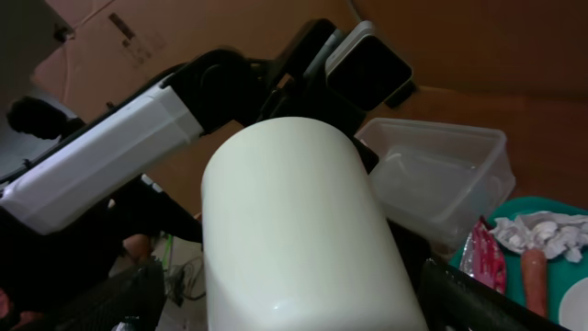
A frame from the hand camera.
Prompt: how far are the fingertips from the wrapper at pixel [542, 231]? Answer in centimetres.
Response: Approx. 44.0 cm

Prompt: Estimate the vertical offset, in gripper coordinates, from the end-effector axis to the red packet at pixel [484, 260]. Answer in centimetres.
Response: Down: 22.0 cm

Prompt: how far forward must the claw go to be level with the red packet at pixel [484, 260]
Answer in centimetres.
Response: Approx. 24.7 cm

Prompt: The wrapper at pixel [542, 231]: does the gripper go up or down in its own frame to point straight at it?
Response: Down

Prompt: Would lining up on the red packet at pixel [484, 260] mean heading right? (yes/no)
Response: Yes

